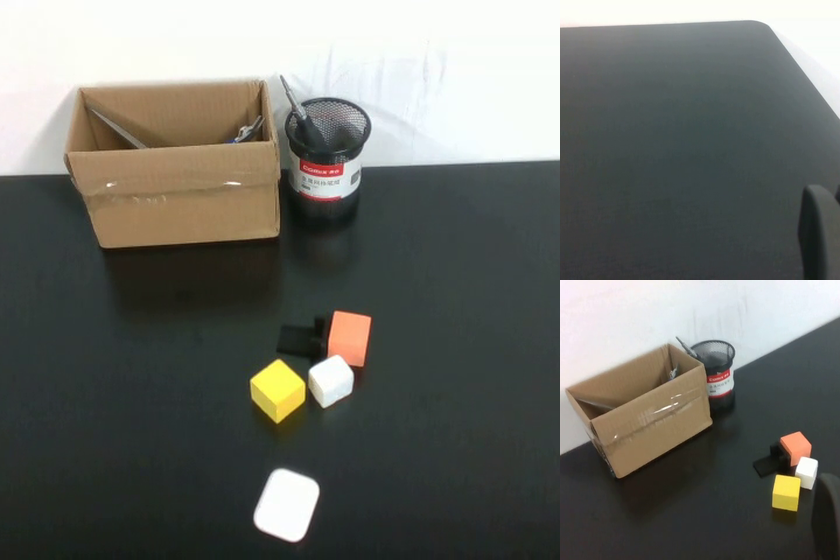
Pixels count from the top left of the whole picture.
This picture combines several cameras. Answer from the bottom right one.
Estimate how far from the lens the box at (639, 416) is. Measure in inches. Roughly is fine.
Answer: Around 23 in.
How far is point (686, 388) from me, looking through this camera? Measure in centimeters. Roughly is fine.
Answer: Around 61 cm.
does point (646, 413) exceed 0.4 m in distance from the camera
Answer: Yes.
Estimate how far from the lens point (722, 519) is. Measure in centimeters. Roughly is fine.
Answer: Around 52 cm.
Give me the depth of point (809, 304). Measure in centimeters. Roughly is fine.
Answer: Around 84 cm.
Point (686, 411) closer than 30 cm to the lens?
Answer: No.
